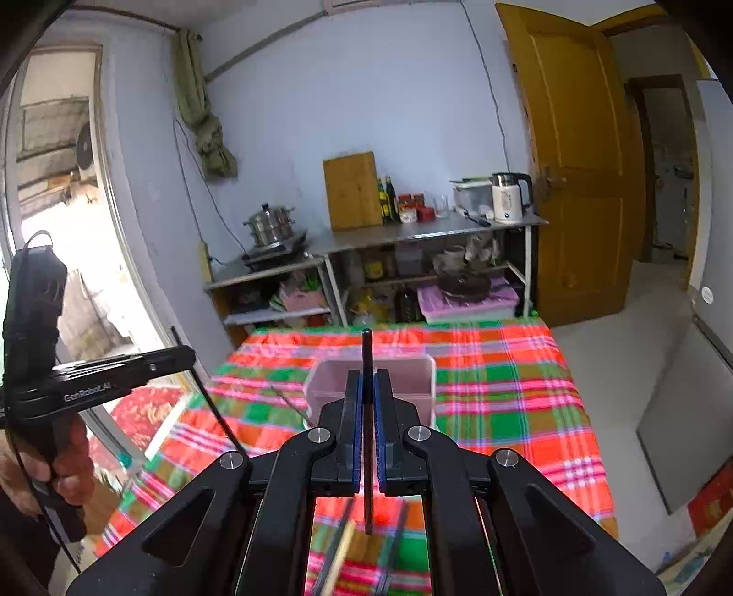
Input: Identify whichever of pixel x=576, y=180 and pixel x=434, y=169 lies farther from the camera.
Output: Pixel x=434, y=169
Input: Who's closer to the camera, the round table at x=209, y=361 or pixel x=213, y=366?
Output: Not found
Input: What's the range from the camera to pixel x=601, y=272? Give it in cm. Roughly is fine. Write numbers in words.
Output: One hundred thirty centimetres
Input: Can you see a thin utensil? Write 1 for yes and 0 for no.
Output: 1
